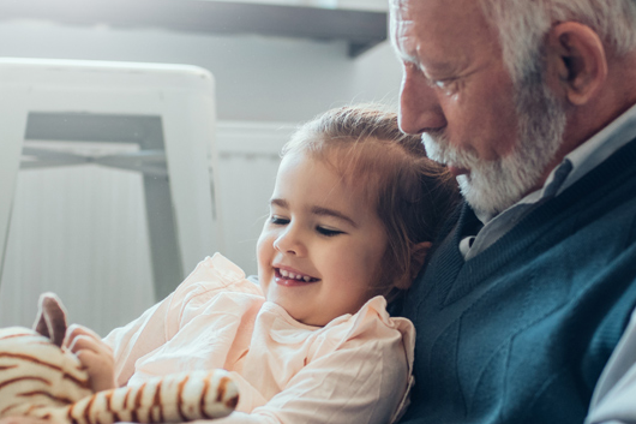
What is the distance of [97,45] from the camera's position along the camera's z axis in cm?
204

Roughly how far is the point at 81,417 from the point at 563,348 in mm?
357

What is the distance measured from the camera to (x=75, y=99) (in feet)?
4.86

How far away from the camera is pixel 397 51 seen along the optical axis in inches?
36.7

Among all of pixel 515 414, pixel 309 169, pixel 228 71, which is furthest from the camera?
pixel 228 71

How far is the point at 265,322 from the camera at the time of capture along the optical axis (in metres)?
0.98

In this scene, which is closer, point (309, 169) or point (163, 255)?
point (309, 169)

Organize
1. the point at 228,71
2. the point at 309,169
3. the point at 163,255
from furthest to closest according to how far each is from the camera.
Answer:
1. the point at 228,71
2. the point at 163,255
3. the point at 309,169

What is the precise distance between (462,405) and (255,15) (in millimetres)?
1302

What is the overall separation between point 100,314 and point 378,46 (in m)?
0.89

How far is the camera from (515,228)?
2.86 feet

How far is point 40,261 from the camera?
73.7 inches

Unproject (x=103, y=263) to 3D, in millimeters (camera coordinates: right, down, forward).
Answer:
(-433, 104, 1910)

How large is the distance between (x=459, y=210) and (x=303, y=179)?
170mm

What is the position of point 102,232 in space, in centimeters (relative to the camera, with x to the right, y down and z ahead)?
(-44, 4, 191)

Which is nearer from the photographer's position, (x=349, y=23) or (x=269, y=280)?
(x=269, y=280)

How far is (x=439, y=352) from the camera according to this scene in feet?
2.83

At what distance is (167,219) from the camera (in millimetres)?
1730

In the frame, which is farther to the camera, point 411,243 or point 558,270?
point 411,243

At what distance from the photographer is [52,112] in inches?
57.9

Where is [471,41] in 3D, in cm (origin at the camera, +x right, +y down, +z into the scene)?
(13, -15, 85)

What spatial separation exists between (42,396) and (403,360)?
0.36 meters

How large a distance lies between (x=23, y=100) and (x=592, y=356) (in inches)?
40.7
